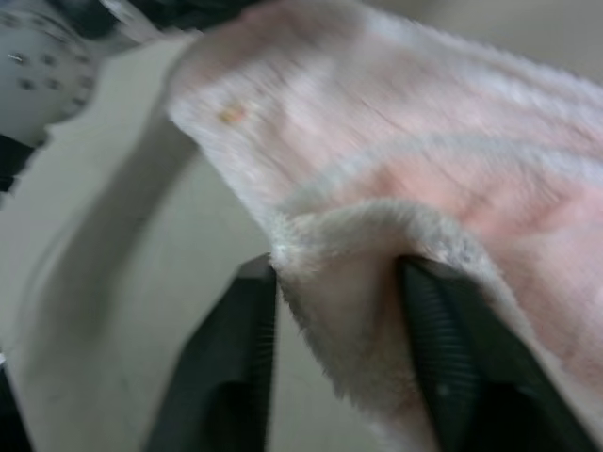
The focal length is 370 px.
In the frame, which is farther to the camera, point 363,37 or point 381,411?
point 363,37

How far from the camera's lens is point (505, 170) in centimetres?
10.8

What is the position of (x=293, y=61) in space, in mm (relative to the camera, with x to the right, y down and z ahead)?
(-1, -80, 180)

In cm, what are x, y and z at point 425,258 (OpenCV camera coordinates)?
(2.9, 0.7, 8.3)

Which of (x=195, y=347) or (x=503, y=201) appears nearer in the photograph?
(x=195, y=347)

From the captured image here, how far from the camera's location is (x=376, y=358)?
0.289 ft

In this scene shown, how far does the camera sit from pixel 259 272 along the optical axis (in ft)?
0.254

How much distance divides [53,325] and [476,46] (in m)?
0.262

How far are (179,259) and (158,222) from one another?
0.032m

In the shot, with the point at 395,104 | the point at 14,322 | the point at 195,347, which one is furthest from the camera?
the point at 14,322

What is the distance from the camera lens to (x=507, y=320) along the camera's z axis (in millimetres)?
76

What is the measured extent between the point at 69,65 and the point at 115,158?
0.072 metres

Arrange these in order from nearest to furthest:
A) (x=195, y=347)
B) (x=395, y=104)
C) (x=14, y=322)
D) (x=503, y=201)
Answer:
1. (x=195, y=347)
2. (x=503, y=201)
3. (x=395, y=104)
4. (x=14, y=322)

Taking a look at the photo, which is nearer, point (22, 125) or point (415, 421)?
point (415, 421)

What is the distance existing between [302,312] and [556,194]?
7.6cm

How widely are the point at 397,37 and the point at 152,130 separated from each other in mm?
159

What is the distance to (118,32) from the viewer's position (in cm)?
18.3

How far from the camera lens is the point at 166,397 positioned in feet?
0.197

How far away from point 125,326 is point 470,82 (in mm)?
193

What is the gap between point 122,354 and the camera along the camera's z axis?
18.5 cm

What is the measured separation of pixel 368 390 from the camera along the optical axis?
87mm

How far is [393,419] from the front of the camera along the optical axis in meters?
0.086

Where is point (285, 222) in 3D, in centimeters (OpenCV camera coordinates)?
(-0.2, -0.1, 8.4)
